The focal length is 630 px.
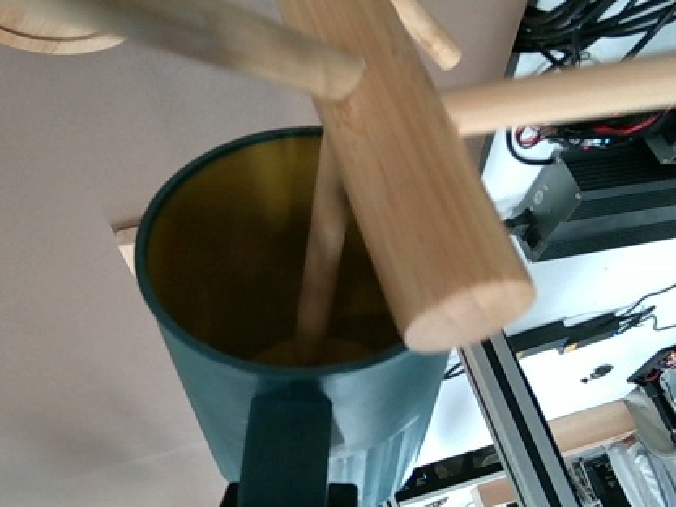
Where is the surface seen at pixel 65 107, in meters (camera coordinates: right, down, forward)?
(-0.172, -0.092, 0.402)

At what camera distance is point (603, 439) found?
1.728 metres

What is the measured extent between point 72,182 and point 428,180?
15.92 inches

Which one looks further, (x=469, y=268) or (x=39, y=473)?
(x=39, y=473)

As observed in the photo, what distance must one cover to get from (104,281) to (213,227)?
1.423ft

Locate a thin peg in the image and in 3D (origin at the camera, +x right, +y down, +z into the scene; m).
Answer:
(325,234), at (-0.003, -0.004, 0.144)

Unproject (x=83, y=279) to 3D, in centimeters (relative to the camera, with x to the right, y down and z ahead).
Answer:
(-22.7, 2.4, 55.6)

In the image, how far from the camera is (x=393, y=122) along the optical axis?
0.119 m

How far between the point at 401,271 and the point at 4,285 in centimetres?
51.6

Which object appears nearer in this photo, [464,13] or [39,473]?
[464,13]

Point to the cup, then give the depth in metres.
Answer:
[231, 258], 0.183 metres

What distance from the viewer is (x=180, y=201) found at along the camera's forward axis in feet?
0.526

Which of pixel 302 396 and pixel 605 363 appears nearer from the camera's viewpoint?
pixel 302 396

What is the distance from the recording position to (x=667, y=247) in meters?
0.900

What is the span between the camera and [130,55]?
38.6 centimetres

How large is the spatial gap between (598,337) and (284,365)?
1.009 metres

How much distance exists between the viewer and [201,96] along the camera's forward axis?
42.8 centimetres

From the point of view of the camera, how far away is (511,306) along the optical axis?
4.24 inches

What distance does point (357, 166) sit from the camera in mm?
120
